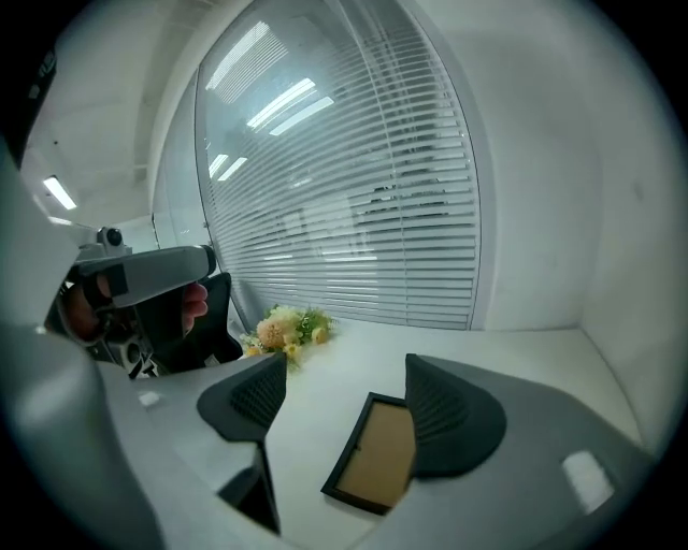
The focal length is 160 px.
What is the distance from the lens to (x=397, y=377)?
0.826ft

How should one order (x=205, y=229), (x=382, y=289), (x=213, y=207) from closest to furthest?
(x=382, y=289) < (x=213, y=207) < (x=205, y=229)

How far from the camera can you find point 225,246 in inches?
29.02

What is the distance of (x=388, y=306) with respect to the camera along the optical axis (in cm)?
43.2

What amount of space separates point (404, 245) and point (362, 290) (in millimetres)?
171

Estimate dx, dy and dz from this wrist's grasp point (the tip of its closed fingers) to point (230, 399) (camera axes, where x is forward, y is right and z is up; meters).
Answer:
(-0.066, -0.032, 0.010)

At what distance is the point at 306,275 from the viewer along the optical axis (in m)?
0.531

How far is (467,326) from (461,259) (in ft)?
0.579

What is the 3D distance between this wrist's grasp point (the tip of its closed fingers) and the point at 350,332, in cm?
30.9

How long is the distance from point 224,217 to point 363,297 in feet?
2.443

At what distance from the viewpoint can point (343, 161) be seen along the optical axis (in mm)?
347

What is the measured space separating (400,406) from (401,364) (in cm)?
8.7

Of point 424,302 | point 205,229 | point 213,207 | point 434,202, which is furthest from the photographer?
point 205,229

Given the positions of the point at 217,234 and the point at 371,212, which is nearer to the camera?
the point at 371,212

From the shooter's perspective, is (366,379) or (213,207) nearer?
(366,379)

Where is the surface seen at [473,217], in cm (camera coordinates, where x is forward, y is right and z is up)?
(26.9, 26.3, 11.4)

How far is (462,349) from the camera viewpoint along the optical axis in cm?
26.7

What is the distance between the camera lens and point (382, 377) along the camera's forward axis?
26.0 cm

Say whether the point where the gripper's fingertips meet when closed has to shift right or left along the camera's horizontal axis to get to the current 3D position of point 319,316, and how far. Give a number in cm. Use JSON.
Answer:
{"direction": "left", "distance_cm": 5.4}

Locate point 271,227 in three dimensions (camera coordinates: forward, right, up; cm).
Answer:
(53.0, -25.4, 16.3)

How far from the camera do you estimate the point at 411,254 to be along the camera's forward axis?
358 mm

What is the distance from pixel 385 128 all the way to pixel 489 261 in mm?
357

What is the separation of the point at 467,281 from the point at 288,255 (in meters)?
0.524

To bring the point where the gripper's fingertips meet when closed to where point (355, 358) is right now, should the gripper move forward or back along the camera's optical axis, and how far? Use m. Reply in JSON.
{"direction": "forward", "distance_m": 0.210}

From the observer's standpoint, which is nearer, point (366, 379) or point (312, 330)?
point (366, 379)

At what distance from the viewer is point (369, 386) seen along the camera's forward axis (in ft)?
0.814

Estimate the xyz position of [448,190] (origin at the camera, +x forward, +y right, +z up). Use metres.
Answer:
(0.275, 0.213, 0.169)
